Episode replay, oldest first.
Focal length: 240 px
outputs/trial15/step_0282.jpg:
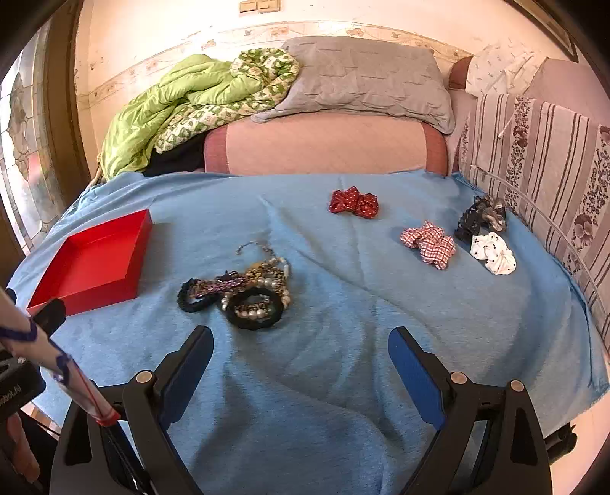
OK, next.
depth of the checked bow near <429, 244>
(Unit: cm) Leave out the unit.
29.0
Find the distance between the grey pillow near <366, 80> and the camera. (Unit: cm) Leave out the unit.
54.5
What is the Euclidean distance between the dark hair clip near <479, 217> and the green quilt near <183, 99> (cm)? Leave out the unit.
96.7
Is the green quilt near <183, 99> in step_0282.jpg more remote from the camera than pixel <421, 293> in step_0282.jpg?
Yes.
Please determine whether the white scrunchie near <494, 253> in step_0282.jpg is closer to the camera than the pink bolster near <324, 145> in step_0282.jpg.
Yes.
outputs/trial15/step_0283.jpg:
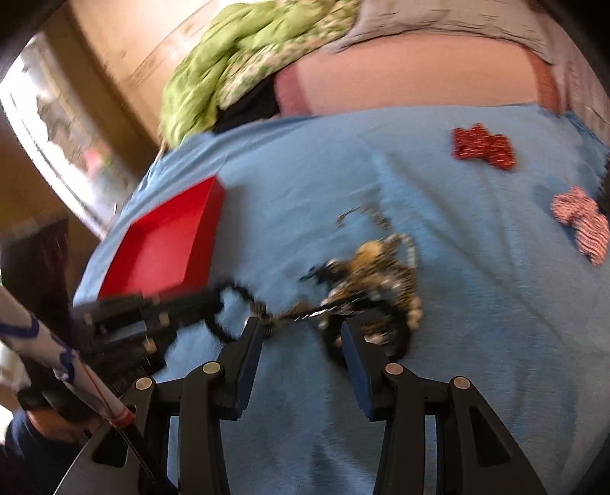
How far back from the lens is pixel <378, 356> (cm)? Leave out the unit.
9.3
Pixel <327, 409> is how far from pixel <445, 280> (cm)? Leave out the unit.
12.8
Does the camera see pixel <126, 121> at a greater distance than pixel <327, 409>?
Yes.
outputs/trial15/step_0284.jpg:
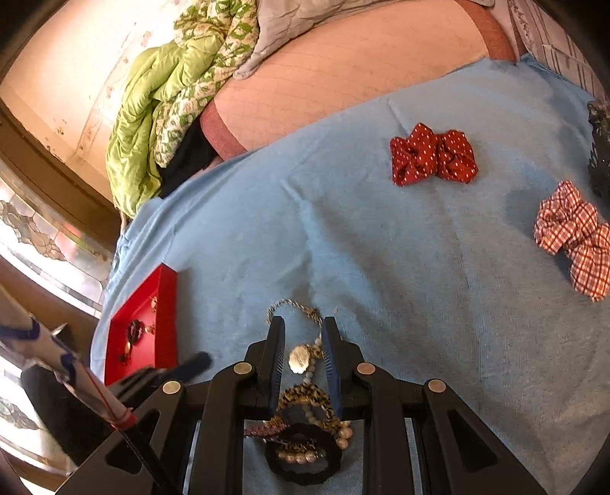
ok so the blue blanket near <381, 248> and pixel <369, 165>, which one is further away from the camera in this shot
pixel <369, 165>
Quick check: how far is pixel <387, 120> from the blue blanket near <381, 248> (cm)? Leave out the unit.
22.5
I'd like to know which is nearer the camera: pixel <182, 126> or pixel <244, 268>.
pixel <244, 268>
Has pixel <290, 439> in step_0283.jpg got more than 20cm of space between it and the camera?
No.
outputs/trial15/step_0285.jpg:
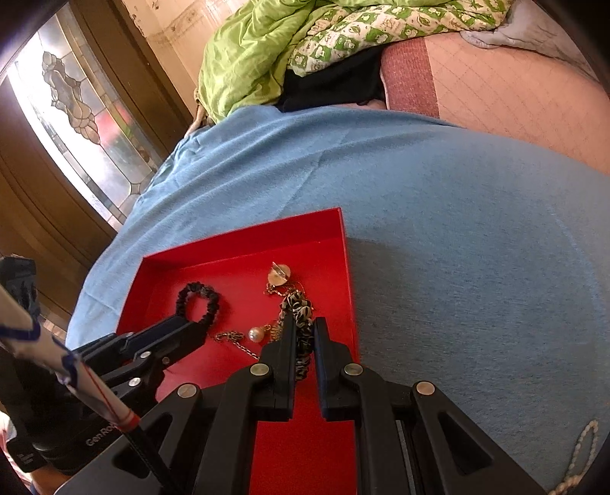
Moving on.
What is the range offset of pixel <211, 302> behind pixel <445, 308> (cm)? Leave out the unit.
5.3
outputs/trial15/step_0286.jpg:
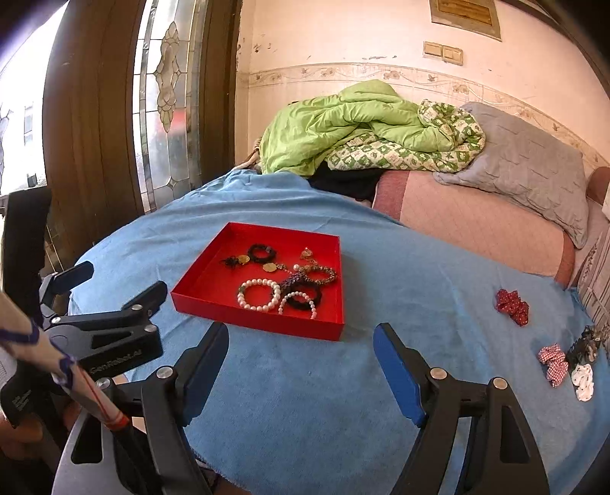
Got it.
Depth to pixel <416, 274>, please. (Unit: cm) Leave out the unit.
43.9
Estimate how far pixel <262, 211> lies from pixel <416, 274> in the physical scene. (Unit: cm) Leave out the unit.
40.0
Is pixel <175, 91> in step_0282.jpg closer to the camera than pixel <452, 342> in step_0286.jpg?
No.
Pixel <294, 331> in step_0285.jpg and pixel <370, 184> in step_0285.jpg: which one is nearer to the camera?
pixel <294, 331> in step_0285.jpg
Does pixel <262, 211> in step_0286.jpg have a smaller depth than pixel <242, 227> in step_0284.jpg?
No.
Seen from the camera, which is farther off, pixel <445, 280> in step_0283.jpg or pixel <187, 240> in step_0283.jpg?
pixel <187, 240> in step_0283.jpg
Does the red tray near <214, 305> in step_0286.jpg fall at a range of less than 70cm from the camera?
Yes.
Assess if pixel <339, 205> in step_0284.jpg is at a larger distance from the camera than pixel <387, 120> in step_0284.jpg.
No.
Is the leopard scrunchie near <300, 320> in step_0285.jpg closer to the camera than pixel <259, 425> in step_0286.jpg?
Yes.
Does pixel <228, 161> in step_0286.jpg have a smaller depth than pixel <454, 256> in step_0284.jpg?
No.
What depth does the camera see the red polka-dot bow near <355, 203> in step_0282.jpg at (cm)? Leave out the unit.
39.6
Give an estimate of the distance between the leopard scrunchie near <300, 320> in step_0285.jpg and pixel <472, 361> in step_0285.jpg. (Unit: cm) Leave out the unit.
11.9
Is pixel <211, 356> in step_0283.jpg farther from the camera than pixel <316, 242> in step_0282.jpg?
No.
